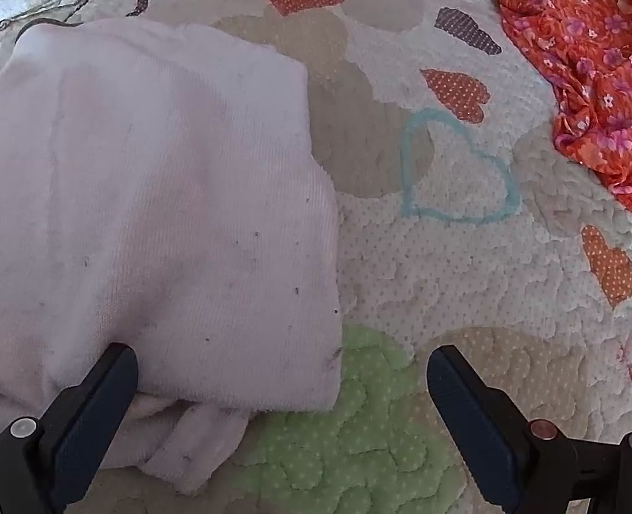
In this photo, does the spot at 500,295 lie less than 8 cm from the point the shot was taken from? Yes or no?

No

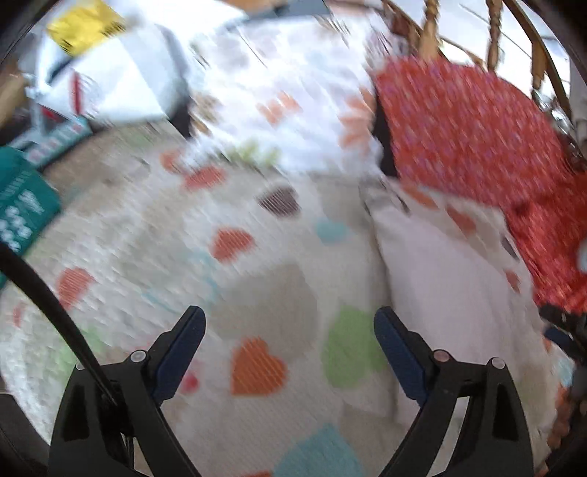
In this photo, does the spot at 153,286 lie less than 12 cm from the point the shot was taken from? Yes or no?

No

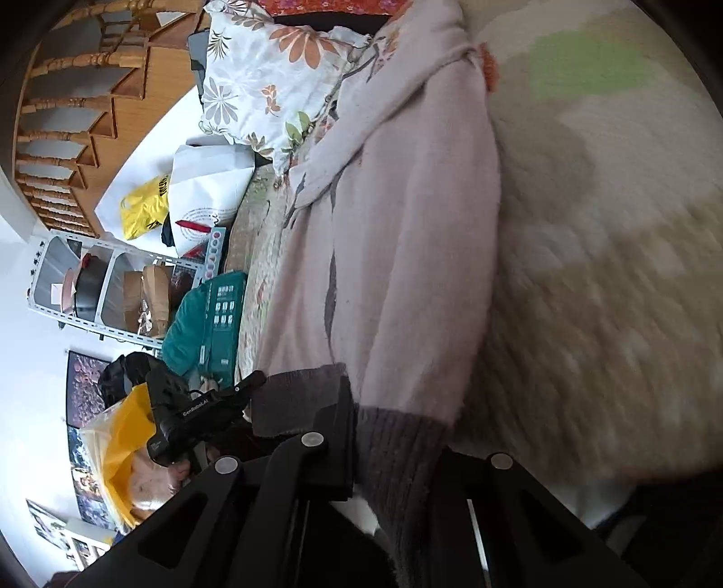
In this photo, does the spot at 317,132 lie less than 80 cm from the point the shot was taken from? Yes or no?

Yes

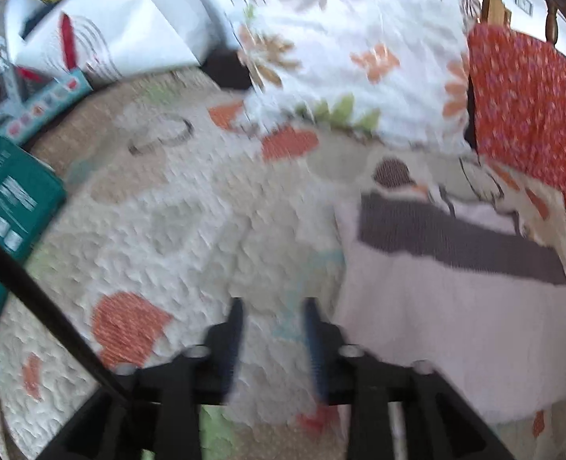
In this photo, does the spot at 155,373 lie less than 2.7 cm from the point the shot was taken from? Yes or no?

No

